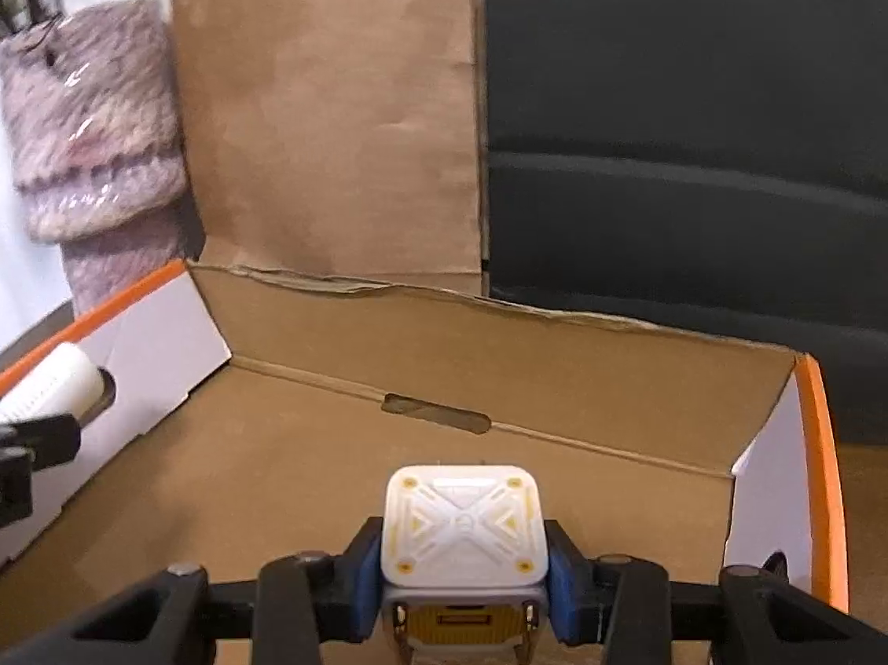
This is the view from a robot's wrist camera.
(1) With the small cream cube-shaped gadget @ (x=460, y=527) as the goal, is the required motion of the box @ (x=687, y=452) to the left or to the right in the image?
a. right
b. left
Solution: b. left
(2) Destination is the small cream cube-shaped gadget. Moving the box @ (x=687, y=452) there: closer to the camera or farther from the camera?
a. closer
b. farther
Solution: a. closer
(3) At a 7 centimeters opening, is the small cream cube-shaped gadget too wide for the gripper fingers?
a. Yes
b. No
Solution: b. No
